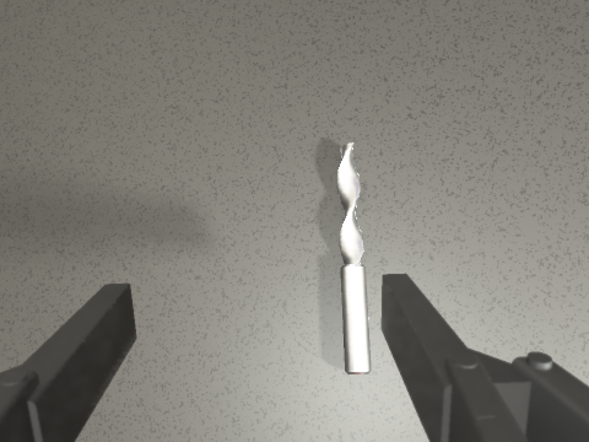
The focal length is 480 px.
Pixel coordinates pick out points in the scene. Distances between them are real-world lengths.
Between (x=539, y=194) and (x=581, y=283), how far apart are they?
42 millimetres

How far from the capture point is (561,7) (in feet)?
0.787

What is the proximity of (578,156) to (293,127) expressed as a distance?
0.135 metres

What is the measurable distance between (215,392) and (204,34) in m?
0.189

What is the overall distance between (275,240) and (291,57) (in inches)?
3.92

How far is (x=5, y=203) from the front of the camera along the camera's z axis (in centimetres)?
26.3

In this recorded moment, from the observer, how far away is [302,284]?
0.748ft

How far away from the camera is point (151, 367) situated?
0.230 meters

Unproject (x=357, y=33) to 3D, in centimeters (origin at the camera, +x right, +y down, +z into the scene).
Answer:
(3.3, -9.9, 25.4)

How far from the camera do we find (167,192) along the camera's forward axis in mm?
250

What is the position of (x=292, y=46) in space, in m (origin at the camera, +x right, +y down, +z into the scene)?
(-0.001, -0.094, 0.258)

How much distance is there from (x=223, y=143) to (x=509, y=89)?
0.144 meters

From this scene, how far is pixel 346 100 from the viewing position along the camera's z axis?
0.246 metres

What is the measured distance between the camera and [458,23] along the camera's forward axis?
246 millimetres

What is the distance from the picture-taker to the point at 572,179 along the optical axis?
0.220 m

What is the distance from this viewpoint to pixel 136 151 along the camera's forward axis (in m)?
0.258

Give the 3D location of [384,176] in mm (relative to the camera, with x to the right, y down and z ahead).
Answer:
(44, -22, 234)
